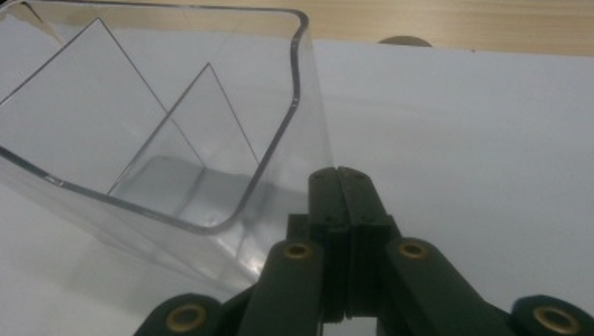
Checking point <97, 291> against point <366, 258>, the one with less depth is point <366, 258>.
Point <555, 178> appears at a camera distance of 0.155 meters.
The direct distance between point <555, 178> and point <502, 113> works out to 0.045 meters.
The real-world distance between point <314, 49> and point <588, 235> is approximately 0.194 meters.
The camera is separated from point <588, 235> by 0.138 meters.
Between point <502, 113> and point <314, 49>, the one more in the foreground is point <502, 113>.
The actual distance between point <366, 258> and point <69, 269> is close to 0.176 meters.
Point <69, 269> sits 0.182 meters from the camera.
